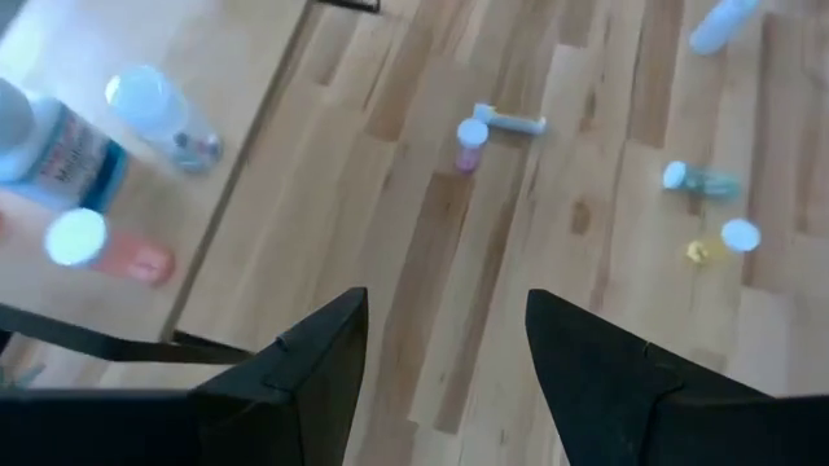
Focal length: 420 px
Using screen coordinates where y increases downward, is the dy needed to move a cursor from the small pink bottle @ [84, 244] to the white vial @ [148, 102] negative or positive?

negative

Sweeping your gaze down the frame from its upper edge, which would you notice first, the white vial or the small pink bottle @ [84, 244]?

the white vial

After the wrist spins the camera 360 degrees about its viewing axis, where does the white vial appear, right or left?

left

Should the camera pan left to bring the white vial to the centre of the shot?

yes

